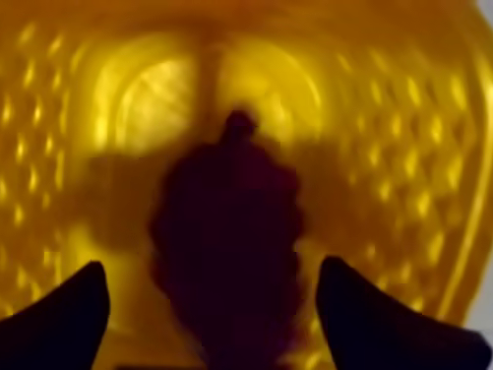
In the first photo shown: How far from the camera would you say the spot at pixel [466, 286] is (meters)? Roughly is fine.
0.23

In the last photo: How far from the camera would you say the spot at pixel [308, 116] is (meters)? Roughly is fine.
0.18

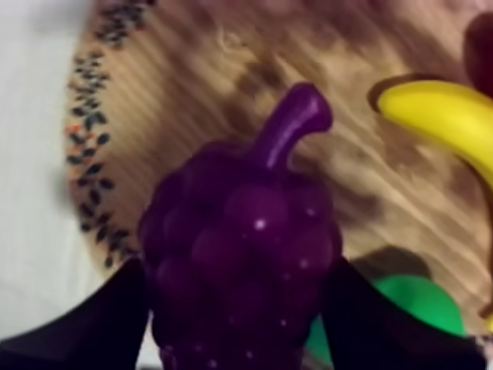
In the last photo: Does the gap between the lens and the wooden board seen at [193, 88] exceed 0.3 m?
no

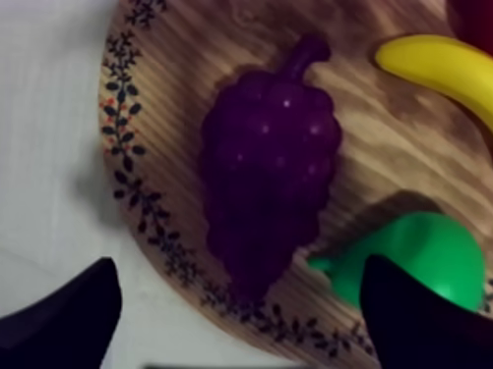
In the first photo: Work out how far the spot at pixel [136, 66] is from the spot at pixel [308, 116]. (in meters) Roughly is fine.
0.08

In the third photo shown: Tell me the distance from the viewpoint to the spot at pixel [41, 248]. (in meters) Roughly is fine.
0.23

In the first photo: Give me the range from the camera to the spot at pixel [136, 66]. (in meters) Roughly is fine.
0.17

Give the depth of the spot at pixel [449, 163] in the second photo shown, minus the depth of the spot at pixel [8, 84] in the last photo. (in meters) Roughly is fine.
-0.04

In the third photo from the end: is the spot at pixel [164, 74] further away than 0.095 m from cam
yes

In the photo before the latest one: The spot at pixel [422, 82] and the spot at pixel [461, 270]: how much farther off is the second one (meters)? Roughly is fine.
0.04

